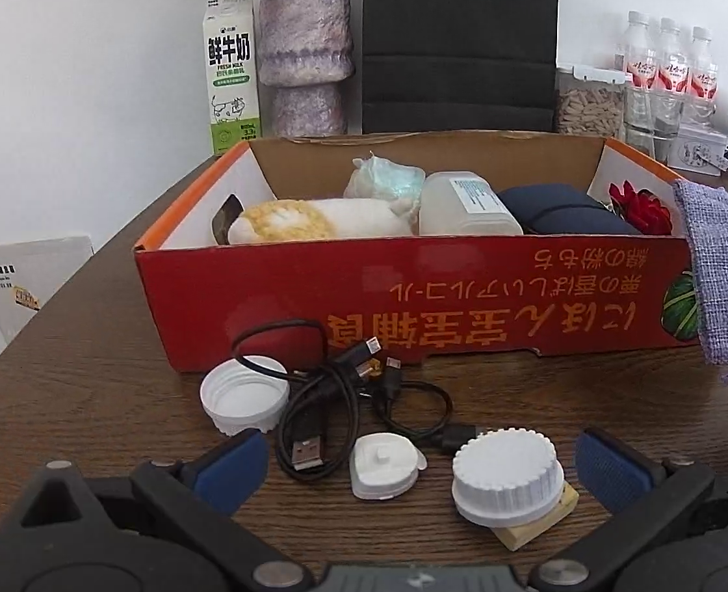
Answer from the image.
For this image, determine the depth of point (335, 265). Report lengths in inches.
Answer:
8.3
Measure the straight-line distance from point (208, 234) to point (463, 118). Report lengths in inches.
Answer:
17.7
What is the true 3D distance from point (496, 279) to point (435, 102) in inches?
Answer:
18.6
Please determine how far apart point (199, 55) and point (335, 265) are. Report lengths in inches.
Answer:
26.9
Please report the distance between the lens and point (435, 102). Report lengths in inches.
Answer:
24.1
